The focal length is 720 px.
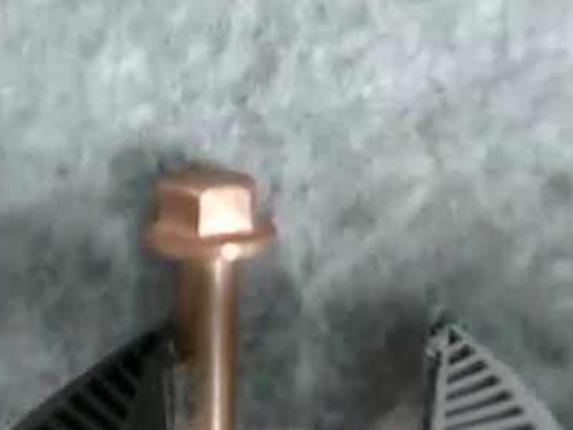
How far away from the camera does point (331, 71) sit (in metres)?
0.121

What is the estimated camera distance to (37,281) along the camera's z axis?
0.408 ft

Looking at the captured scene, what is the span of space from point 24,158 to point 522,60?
0.083m

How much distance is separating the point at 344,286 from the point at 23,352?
0.193 ft

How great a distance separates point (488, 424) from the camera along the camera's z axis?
0.310 ft

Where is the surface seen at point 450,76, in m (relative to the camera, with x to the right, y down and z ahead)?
(0.026, -0.022, 0.122)

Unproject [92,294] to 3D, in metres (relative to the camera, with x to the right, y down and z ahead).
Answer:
(-0.034, 0.014, 0.126)

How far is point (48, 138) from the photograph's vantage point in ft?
0.393

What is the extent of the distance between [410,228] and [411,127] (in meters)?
0.017

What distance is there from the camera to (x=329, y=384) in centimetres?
13.1

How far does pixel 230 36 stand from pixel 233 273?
0.127 feet

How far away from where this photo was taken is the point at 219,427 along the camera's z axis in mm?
118

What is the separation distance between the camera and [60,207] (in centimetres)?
12.2

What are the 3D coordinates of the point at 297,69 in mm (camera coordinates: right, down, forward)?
(2, -24, 121)

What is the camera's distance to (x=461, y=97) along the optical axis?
0.123 metres

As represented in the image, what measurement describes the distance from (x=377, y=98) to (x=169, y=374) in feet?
0.188

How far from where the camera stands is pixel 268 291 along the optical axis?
0.419 ft
